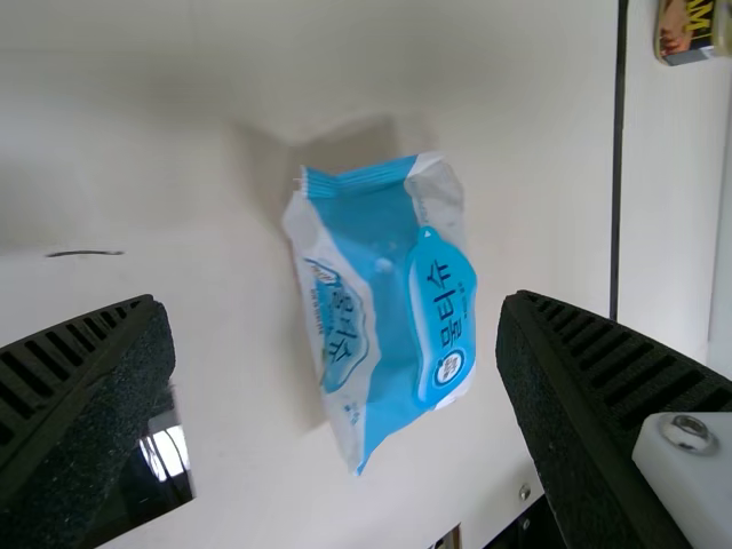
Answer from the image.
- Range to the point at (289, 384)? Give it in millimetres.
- 211 mm.
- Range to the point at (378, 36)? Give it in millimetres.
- 209 mm.
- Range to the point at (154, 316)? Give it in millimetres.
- 107 mm.
